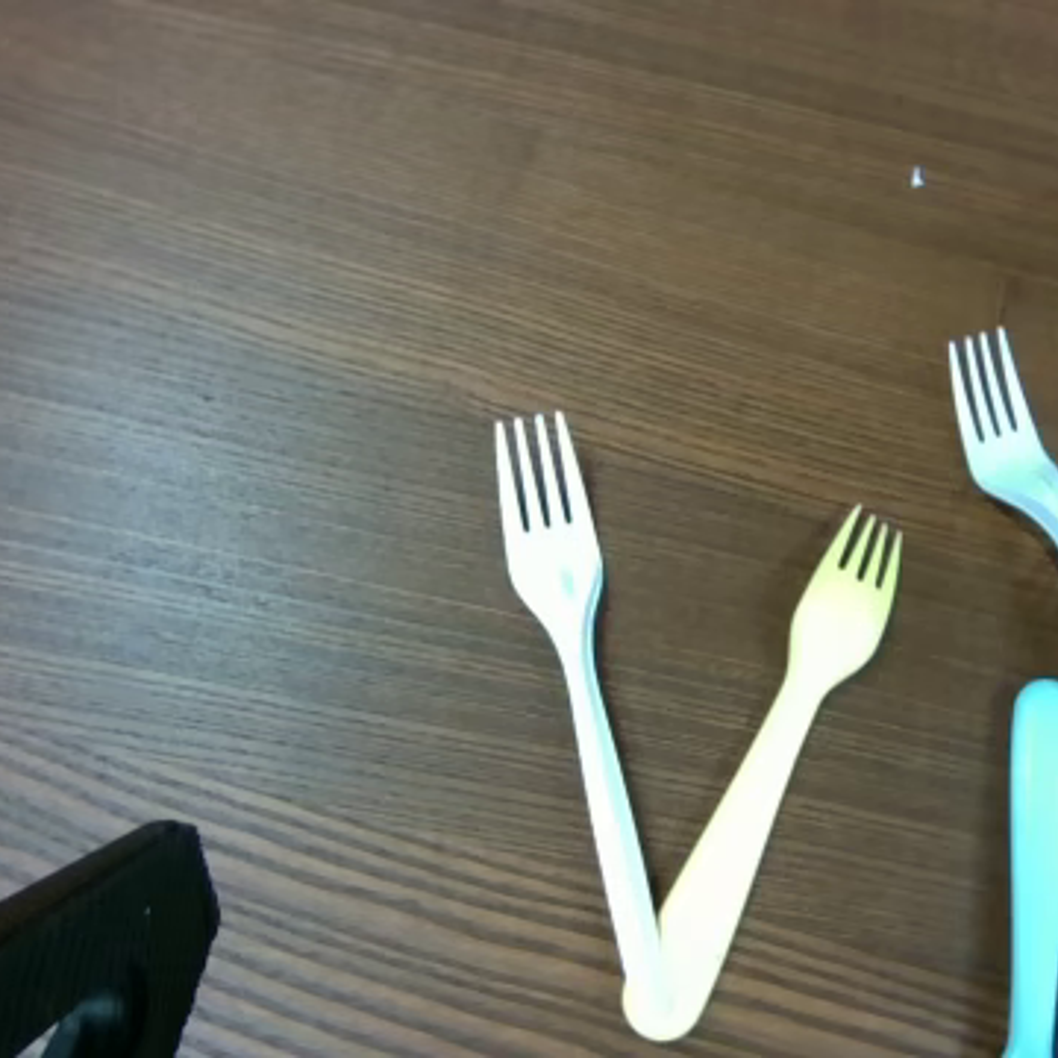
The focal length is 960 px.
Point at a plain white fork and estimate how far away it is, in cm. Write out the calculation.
Location: (553, 553)
Endpoints: (521, 422), (657, 999)
Apparent size = √((657 − 521)² + (999 − 422)²) = 593 px
True size ≈ 16.5 cm
Depth = focal length × true size / apparent size = 960 × 16.5 / 593 = 26.7 cm
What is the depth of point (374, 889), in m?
0.252
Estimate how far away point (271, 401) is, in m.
0.280
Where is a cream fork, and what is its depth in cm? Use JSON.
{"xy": [839, 618], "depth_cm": 27.5}
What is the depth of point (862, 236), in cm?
31.7
